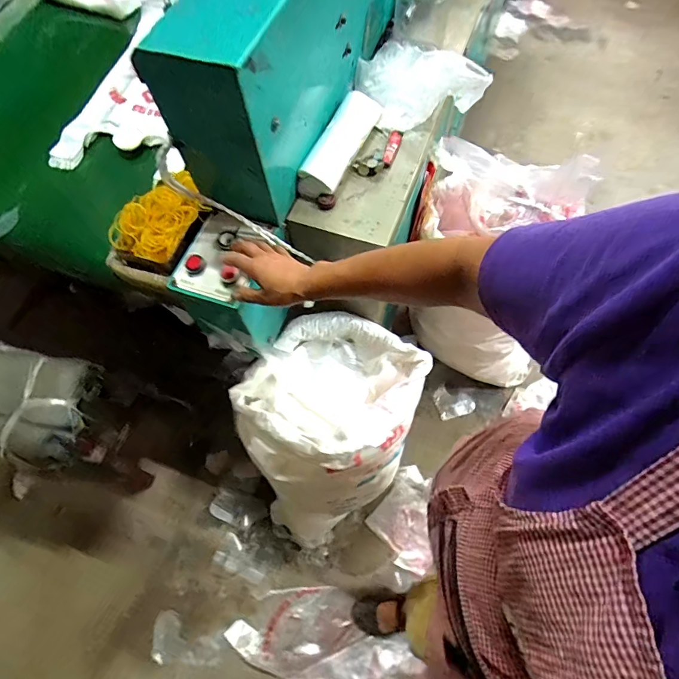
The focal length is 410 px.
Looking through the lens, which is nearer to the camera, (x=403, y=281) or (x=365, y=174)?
(x=403, y=281)

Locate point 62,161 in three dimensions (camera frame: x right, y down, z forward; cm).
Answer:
(-55.9, -35.9, 81.9)

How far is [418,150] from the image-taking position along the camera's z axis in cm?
69.0

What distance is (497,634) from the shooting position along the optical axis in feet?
1.181

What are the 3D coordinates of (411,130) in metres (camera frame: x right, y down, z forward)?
(0.124, -0.360, 0.700)

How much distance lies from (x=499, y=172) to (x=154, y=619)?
4.452ft

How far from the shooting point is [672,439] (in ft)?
0.612

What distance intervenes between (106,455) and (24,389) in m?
0.303

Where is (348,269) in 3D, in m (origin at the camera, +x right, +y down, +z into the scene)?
(0.010, -0.078, 0.456)

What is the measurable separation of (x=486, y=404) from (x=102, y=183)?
46.08 inches

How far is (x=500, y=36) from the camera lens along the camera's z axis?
206.4 cm

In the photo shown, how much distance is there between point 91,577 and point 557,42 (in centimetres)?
282.0

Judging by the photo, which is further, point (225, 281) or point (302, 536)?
point (302, 536)

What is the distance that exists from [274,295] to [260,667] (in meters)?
1.002

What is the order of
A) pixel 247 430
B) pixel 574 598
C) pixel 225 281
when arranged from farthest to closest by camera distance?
pixel 247 430 → pixel 225 281 → pixel 574 598

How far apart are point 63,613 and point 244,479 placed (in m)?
0.571

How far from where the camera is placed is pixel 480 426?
1.244 meters

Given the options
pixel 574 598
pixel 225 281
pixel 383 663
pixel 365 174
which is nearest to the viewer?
pixel 574 598

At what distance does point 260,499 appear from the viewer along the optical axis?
1174 millimetres

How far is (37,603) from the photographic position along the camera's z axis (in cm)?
108.6

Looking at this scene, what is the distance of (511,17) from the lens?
2.037m

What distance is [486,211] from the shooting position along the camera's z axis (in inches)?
30.84

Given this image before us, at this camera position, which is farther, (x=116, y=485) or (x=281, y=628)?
(x=116, y=485)
